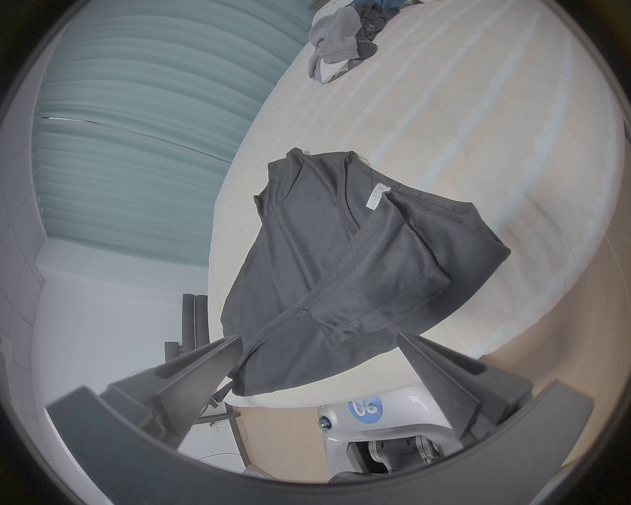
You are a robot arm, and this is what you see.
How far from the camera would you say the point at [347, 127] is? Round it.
0.24 m.
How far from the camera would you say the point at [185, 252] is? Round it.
1.96 m.
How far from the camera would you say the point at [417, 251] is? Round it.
0.13 m.
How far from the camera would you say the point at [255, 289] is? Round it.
0.37 m.
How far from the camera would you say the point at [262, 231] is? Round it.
0.38 m.
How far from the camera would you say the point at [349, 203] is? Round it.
0.21 m.
